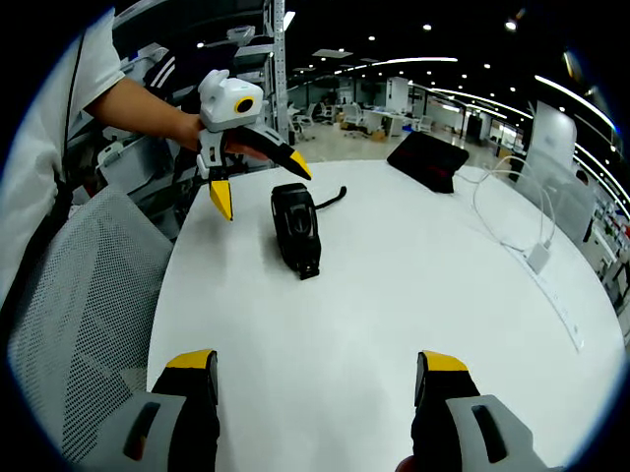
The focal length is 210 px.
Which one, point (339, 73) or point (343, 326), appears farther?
point (339, 73)

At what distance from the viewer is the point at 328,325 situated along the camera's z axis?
19.2 centimetres

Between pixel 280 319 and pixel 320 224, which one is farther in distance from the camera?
pixel 320 224

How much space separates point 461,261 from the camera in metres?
0.253

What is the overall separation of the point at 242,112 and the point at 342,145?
140.97 inches

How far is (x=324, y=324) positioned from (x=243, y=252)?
15.2 cm

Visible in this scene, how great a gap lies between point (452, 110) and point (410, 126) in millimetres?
1452

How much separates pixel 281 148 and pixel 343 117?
5.150 meters

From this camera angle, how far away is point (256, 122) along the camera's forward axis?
0.255 meters

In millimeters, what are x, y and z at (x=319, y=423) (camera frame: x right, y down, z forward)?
(1, 137, 122)

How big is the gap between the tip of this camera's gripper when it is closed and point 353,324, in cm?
7.5

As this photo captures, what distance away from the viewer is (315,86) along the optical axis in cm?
436.0

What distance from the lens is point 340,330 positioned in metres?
0.188

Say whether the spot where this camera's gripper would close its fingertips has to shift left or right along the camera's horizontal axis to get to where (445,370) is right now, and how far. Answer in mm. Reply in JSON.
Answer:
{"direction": "right", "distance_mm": 51}

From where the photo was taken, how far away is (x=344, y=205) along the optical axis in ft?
1.194

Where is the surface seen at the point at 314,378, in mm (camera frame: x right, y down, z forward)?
(-3, 109, 153)

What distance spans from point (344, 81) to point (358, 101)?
73.7 cm

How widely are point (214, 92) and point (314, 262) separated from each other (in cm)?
25.1

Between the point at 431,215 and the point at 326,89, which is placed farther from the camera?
the point at 326,89

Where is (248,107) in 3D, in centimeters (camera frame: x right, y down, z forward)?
(-8.9, -18.2, 21.0)

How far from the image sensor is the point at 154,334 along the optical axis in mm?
168

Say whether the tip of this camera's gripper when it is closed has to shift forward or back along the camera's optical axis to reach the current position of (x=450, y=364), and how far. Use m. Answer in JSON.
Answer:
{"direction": "back", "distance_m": 0.056}

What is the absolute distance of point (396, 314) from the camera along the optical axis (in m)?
0.199

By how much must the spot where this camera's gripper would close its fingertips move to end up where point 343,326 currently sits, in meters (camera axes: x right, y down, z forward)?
(0.020, 0.013, 0.065)

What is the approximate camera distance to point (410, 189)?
423 mm

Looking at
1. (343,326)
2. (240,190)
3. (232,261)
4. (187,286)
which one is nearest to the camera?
(343,326)

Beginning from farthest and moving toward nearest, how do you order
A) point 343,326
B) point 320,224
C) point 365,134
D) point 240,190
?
point 365,134 > point 240,190 > point 320,224 > point 343,326
